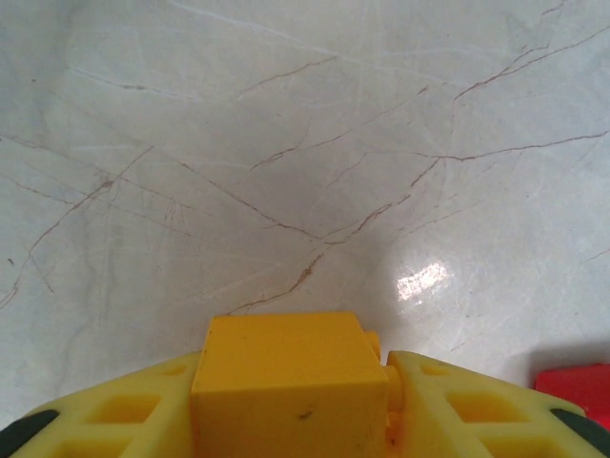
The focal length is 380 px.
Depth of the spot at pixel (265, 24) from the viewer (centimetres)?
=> 8.5 centimetres
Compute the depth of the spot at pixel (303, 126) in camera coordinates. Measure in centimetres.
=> 9.1 centimetres
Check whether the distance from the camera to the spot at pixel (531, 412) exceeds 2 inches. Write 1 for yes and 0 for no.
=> 1
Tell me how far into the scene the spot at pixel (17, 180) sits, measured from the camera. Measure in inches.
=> 3.4 inches
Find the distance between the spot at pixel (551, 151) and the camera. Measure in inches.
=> 3.9 inches
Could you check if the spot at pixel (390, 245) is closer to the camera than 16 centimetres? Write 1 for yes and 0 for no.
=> 1
